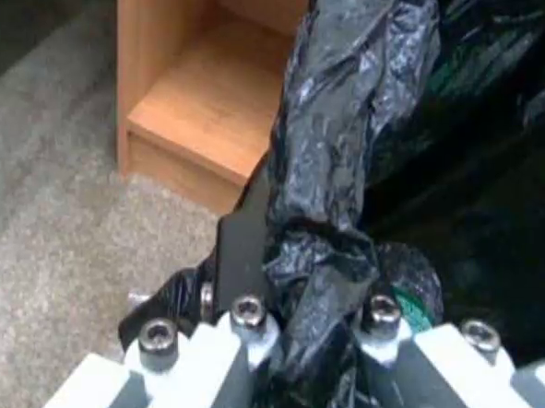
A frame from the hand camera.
Based on this photo, what's the distance between the spot at pixel [7, 320] and the spot at pixel [30, 81], in centimeters? Reply in plain English. Answer: distance from the spot at pixel [7, 320] to the spot at pixel [30, 81] is roughly 32.9cm
Based on this photo, what's the distance between the spot at pixel [39, 47] and the spot at pixel [119, 310], in centimeters? Reply in plain English. Answer: distance from the spot at pixel [39, 47] to the spot at pixel [119, 310] is roughly 42.0cm
Based on this photo, what's the distance between the spot at pixel [86, 305] and the spot at pixel [35, 157], in centimeters? Reply in plain English. Answer: distance from the spot at pixel [86, 305] to the spot at pixel [35, 157] is roughly 19.8cm
how far away is the spot at pixel [175, 144] from the camera in this shot
Measure in centimeters. Reply in plain English. Answer: Along the camera's viewing axis, the spot at pixel [175, 144] is 53.4cm out.
